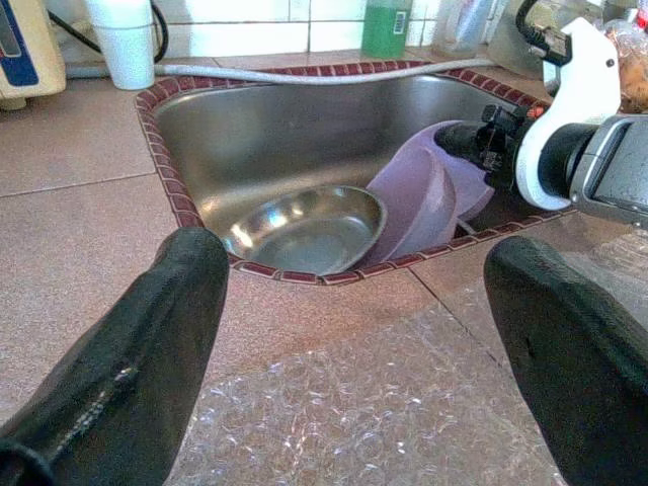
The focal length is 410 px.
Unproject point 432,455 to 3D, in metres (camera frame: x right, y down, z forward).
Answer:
(0.038, 0.074, 0.143)

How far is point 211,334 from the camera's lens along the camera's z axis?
90 mm

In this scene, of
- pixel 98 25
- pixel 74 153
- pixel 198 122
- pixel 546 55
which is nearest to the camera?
pixel 546 55

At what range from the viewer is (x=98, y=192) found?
0.833ft

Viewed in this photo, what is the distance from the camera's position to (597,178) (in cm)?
22.3

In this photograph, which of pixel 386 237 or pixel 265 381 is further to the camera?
pixel 386 237

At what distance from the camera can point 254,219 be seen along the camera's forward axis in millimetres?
442

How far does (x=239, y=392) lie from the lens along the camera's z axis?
6.17 inches

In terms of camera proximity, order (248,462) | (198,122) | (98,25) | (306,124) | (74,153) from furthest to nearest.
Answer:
1. (306,124)
2. (198,122)
3. (98,25)
4. (74,153)
5. (248,462)

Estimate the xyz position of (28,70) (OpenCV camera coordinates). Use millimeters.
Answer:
(-217, -129, 297)

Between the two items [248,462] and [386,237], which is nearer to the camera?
[248,462]

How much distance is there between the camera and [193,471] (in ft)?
0.439

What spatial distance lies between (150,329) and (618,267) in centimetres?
27.5

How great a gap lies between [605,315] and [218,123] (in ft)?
1.456

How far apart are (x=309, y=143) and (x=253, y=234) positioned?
0.527 feet

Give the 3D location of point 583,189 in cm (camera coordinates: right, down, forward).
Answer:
(14.5, -3.2, 22.6)

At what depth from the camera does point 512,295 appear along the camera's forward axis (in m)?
0.088

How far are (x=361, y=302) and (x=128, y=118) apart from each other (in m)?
0.272

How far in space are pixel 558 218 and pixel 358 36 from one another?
433mm

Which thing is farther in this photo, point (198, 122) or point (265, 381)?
point (198, 122)

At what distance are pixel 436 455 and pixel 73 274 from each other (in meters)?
0.181

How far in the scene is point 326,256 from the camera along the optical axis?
412mm

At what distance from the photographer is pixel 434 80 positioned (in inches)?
21.82
